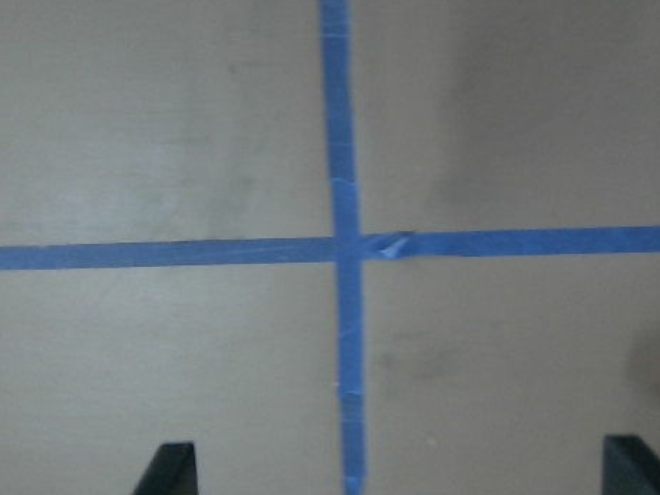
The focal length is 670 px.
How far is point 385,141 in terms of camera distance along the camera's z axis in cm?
22.8

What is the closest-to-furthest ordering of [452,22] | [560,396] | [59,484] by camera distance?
[452,22]
[560,396]
[59,484]

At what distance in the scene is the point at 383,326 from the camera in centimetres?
25.2

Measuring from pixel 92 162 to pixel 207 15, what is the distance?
69 millimetres

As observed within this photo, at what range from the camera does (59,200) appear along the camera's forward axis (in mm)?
248

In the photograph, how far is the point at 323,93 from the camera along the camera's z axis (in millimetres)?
224

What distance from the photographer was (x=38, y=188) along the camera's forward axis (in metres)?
0.248

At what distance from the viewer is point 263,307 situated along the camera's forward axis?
0.255 meters

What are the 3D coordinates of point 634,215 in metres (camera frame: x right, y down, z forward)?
(0.105, -0.011, 0.227)

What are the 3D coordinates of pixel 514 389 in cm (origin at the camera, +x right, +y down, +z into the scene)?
(7.0, 5.4, 25.5)

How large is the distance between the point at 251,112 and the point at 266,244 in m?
0.049

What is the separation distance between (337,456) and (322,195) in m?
0.110

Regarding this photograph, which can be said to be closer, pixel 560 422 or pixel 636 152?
pixel 636 152

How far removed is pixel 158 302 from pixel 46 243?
48 millimetres

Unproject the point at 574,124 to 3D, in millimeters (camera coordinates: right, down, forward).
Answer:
(82, -41, 219)

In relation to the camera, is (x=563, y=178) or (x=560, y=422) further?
(x=560, y=422)

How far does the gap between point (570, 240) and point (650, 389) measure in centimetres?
6.8

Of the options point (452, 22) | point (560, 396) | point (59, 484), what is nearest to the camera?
point (452, 22)

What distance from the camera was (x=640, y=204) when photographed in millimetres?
226

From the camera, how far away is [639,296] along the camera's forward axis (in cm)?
23.7

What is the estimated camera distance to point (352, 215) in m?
0.238

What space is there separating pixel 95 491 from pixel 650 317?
0.238m

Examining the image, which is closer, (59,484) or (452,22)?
(452,22)
